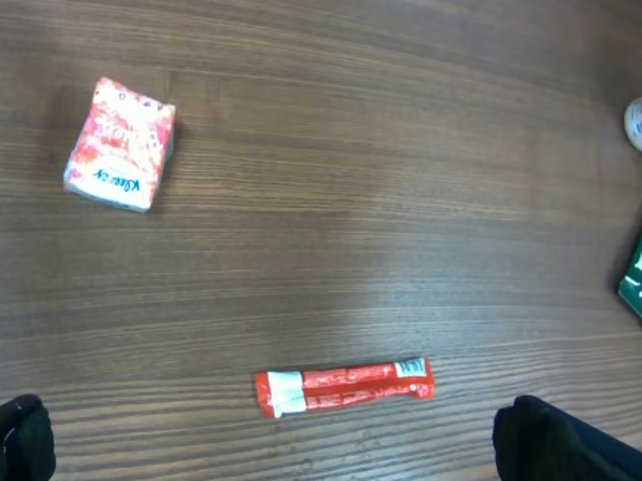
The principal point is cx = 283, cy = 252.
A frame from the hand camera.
Suppose the camera sits at the origin with axes x right, y down, z forward. Where, in mm, is the packet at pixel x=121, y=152?
Answer:
(-101, -63, 303)
